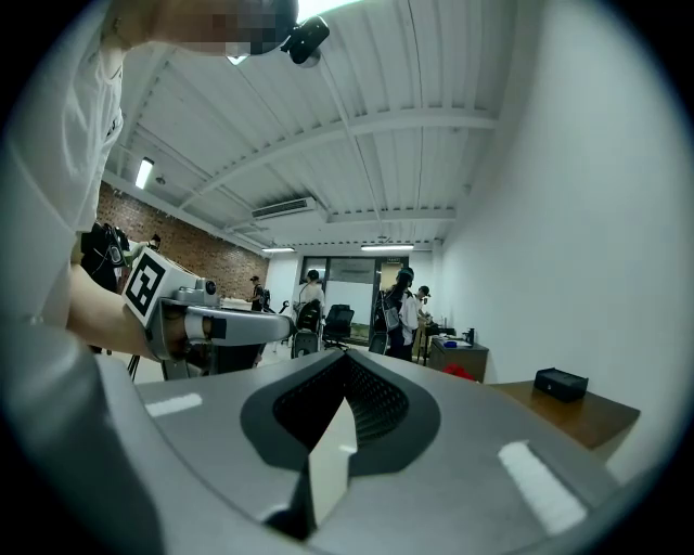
The spot at pixel x=337, y=201 is at a depth of 9.4 ft.
The spot at pixel x=342, y=157 is at a depth of 6.2 ft.
The spot at pixel x=378, y=176 is at a depth of 7.1 ft.
The spot at pixel x=482, y=285 is at a depth of 5.2 ft.
The spot at pixel x=486, y=235 is at a depth of 4.9 ft.
The spot at pixel x=309, y=176 is at a depth of 7.5 ft.
From where the picture was taken, the spot at pixel x=418, y=236 is about 12.4 ft away.
